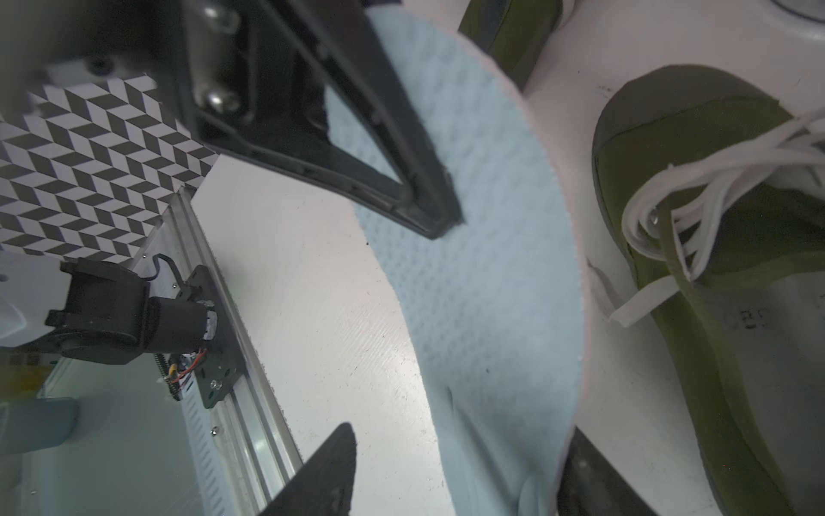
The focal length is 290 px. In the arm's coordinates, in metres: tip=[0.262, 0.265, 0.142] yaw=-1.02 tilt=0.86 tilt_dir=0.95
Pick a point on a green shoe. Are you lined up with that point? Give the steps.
Green shoe: pixel (508, 27)
Going straight down, the gripper lands at: (505, 397)
Gap right in the picture: about 0.031 m
Gap up in the picture: about 0.252 m
Picture right, in the arm's axes = (cos(yaw), sin(yaw)) = (cos(-1.02), sin(-1.02)) = (0.523, -0.852)
Picture up, in the arm's axes = (-sin(yaw), cos(yaw)) = (0.852, 0.523)
Move = gap right * picture right + gap up * picture up = 0.031 * (0.523, -0.852) + 0.252 * (0.852, 0.523) = (0.231, 0.105) m
Target = tip + move = (0.262, 0.265) + (0.231, 0.105) = (0.493, 0.370) m
Length of the move = sqrt(0.231^2 + 0.105^2) = 0.254 m
Lined up (within 0.02 m)? 0.254 >= 0.02, so no
